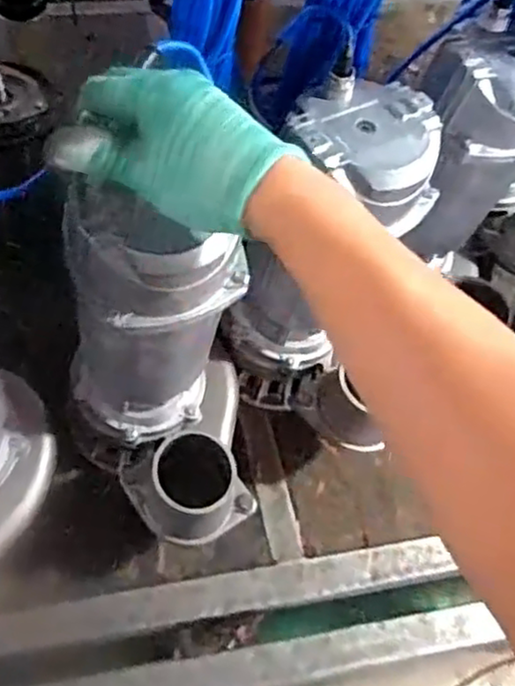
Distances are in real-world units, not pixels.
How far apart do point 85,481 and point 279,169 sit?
502 mm

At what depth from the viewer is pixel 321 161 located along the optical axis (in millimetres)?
492

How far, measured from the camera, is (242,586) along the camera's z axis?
0.706 metres

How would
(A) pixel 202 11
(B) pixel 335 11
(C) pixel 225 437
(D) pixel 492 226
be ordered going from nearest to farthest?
(A) pixel 202 11
(B) pixel 335 11
(C) pixel 225 437
(D) pixel 492 226

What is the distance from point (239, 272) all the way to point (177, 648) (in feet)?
1.571

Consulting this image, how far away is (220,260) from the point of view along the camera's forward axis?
17.79 inches

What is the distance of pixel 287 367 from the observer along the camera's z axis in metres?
0.737

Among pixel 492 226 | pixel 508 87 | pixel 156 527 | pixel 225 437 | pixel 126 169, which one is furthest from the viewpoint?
pixel 492 226

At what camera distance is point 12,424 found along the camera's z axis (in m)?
0.649

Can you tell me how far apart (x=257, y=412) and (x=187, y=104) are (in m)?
0.510

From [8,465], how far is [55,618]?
0.183 meters

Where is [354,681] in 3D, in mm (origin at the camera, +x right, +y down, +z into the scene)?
(183, 675, 1515)

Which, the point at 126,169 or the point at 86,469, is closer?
the point at 126,169

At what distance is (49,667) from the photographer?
27.68 inches

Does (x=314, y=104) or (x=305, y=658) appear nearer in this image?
(x=314, y=104)

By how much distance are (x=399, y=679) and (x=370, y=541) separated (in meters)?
0.864

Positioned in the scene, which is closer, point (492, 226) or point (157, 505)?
point (157, 505)

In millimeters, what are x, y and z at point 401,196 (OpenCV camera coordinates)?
(108, -114, 517)

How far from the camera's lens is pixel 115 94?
0.349m

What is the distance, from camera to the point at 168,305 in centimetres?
46.6

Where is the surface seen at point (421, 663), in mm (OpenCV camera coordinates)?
(307, 612, 1466)

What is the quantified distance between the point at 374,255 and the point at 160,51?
209 millimetres

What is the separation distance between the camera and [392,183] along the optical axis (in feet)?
1.660
